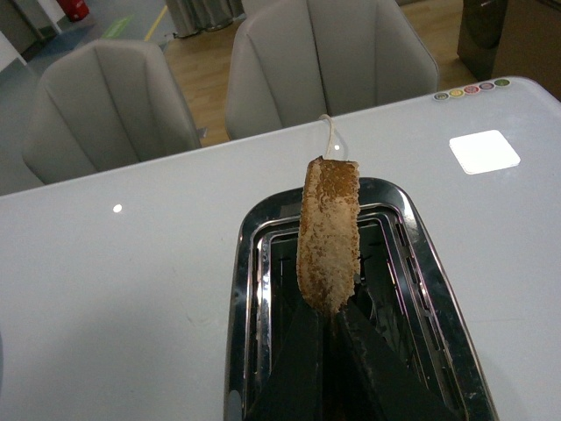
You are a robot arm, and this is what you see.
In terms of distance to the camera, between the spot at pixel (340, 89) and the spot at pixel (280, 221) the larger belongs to the spot at pixel (340, 89).
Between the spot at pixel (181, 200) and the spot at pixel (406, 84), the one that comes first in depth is the spot at pixel (181, 200).
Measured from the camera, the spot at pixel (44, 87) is 34.4 inches away.
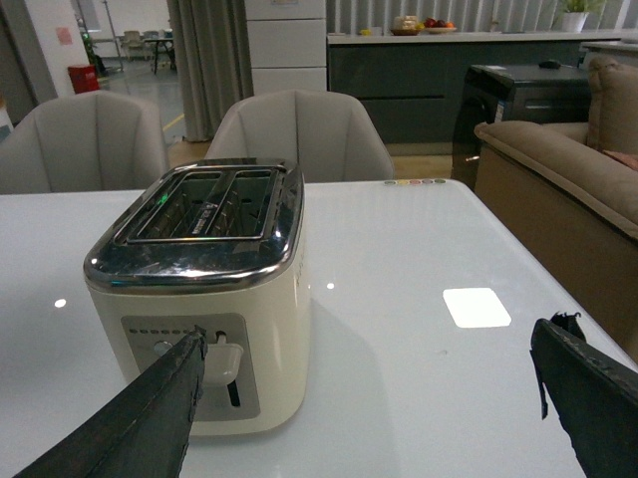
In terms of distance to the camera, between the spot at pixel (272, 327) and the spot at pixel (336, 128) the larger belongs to the spot at pixel (336, 128).
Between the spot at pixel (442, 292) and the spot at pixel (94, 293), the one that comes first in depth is the spot at pixel (94, 293).
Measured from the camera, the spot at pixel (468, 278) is 22.3 inches away.
